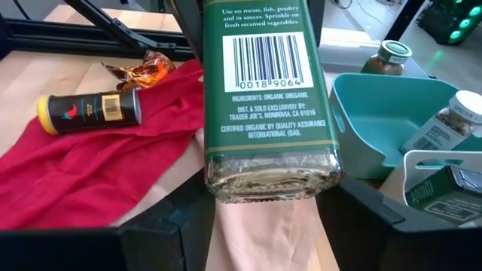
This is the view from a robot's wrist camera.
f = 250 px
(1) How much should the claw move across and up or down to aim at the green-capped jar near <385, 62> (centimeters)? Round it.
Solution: right by 20, then up by 3
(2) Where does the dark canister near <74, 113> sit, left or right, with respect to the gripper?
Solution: left
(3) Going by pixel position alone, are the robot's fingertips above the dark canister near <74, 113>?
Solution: no
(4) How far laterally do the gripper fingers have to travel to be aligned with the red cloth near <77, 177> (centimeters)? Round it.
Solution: left by 19
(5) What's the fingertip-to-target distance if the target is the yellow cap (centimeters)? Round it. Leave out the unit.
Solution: 30
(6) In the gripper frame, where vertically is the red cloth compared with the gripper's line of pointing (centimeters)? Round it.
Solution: down by 8
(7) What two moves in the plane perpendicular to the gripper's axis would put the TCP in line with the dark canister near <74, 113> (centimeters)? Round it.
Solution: left by 21, then down by 2
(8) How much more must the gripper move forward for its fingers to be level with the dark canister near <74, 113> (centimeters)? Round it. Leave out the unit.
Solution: 18
